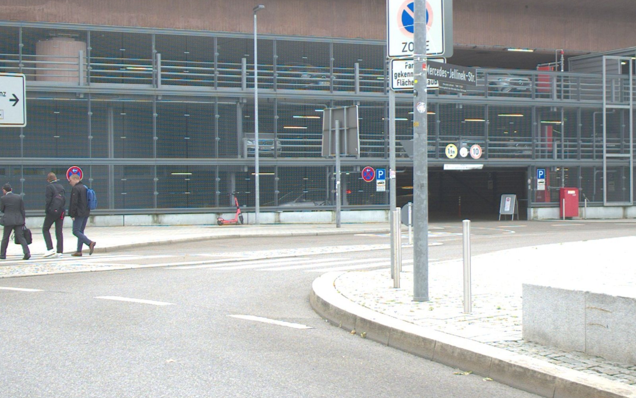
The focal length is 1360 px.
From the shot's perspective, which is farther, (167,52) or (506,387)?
(167,52)

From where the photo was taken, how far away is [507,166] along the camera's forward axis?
59.0m

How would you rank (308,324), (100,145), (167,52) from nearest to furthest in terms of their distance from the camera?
(308,324), (100,145), (167,52)

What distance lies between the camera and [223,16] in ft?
187

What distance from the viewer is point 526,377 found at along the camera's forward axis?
10057 millimetres

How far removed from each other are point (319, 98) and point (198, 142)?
18.6ft

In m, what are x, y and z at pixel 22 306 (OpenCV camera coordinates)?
(-3.53, 1.27, 16.24)

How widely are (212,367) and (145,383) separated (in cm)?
91

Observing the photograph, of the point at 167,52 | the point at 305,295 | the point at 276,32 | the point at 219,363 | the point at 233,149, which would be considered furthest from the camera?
the point at 167,52

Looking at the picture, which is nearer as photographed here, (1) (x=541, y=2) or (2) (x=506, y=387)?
(2) (x=506, y=387)

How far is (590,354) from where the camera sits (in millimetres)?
10604

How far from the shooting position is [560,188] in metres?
59.2

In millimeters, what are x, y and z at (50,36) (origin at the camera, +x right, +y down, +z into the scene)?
(-11041, -6653, 56056)

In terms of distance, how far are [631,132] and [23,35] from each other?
87.9ft

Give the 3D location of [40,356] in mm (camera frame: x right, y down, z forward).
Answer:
(-2347, 1322, 11501)

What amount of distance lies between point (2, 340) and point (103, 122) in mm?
36746

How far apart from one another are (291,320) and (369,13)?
46.5m

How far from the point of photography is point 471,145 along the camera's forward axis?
187 feet

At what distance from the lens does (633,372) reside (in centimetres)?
991

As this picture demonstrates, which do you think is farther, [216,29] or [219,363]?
[216,29]

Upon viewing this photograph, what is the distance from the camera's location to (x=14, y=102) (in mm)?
23327

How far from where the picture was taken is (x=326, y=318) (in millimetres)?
15113

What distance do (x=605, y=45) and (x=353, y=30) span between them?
14287 millimetres
